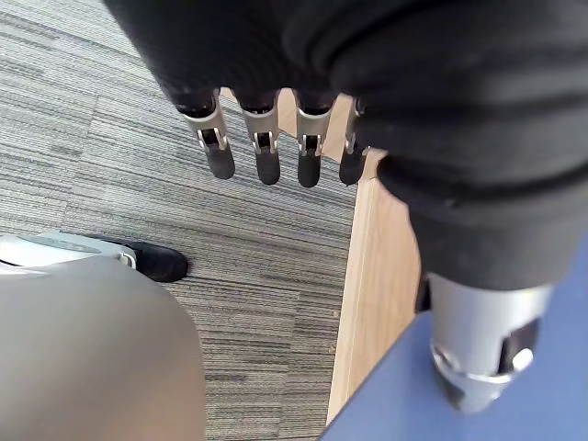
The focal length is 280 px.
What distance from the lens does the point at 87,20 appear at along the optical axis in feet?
1.70

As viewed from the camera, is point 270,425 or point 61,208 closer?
point 61,208

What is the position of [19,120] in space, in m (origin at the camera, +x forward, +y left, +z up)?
(0.468, 0.484, 0.184)

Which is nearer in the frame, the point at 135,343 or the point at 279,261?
the point at 135,343

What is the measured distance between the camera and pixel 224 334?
1.870ft

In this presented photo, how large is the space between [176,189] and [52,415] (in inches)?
20.01

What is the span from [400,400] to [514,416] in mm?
30

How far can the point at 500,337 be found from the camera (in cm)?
5.4

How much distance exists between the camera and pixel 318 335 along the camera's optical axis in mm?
650

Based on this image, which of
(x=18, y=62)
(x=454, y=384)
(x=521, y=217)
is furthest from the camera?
(x=18, y=62)

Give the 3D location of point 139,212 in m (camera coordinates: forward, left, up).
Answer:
(0.528, 0.312, 0.031)

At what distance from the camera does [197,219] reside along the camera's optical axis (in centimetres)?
56.8

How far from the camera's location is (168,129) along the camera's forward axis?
22.02 inches

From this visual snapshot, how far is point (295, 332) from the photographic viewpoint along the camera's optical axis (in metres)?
0.63

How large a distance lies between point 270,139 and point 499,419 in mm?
137

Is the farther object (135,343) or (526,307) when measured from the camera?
(135,343)

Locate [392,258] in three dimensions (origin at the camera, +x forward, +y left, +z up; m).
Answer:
(0.670, -0.214, -0.071)

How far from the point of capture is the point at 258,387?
588 mm

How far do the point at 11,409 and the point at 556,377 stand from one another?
16.3cm

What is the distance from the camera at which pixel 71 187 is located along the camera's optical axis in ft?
1.61

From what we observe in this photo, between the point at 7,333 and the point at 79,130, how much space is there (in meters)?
0.53

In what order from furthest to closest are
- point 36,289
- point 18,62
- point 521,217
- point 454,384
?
point 18,62 → point 36,289 → point 454,384 → point 521,217

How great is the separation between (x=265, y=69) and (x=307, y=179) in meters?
0.13
